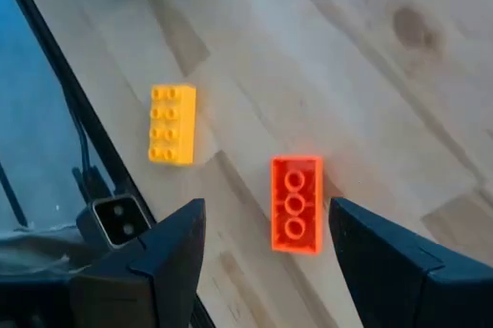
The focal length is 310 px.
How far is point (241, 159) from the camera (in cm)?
24.3
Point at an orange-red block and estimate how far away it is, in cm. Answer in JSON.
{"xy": [297, 170], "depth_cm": 20.4}
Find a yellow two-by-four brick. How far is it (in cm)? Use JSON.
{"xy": [174, 97], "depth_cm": 24.0}
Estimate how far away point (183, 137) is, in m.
0.248
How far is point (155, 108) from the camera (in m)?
0.247
